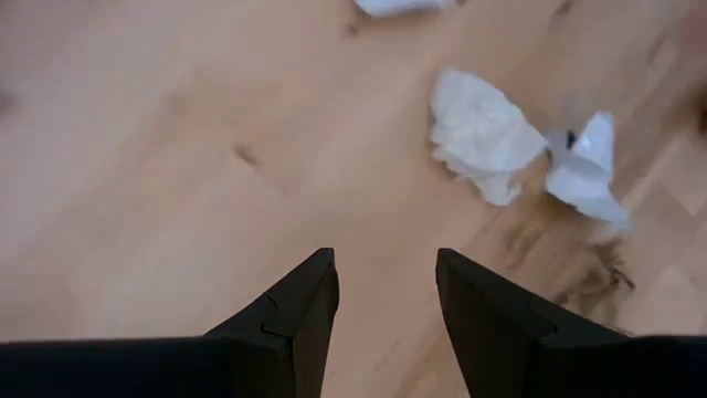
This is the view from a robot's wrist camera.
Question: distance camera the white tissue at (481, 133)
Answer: Close to 20.0 cm.

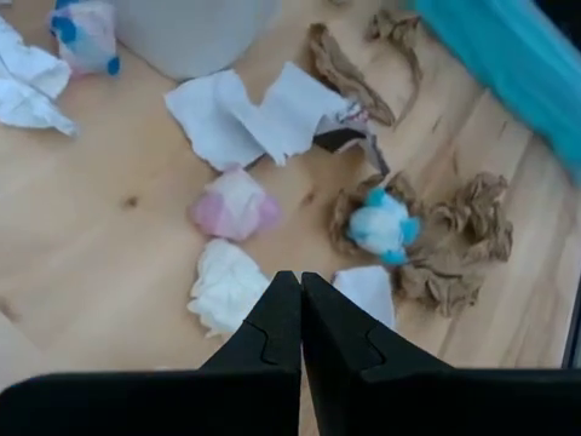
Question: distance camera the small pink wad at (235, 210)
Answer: Close to 26.4 cm.

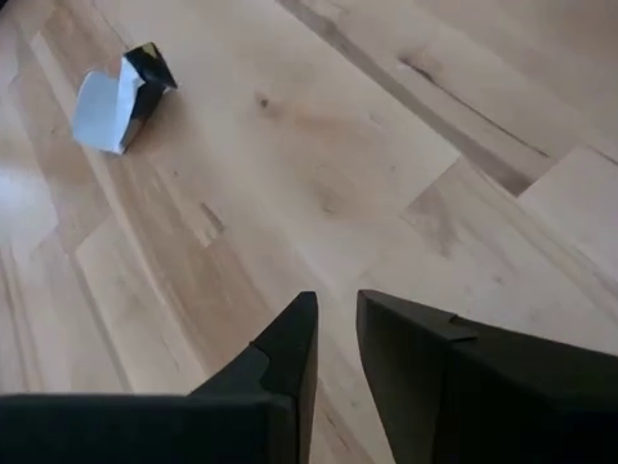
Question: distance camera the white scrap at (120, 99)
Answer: Close to 27.6 cm.

